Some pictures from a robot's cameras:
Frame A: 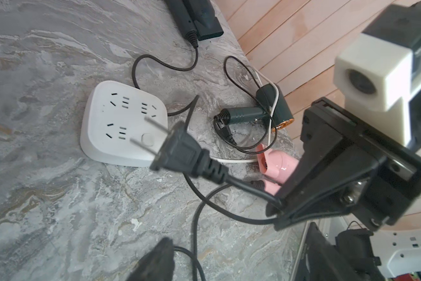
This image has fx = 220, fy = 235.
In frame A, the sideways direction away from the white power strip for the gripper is right.
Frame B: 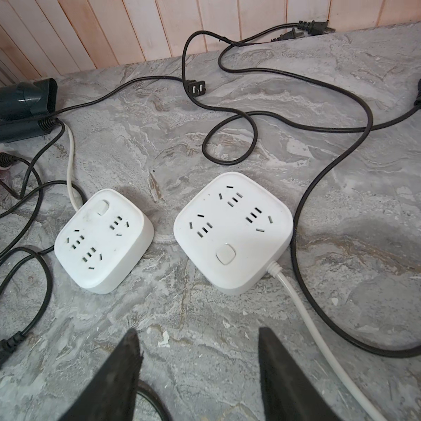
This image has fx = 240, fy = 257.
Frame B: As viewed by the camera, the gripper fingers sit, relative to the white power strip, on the right.
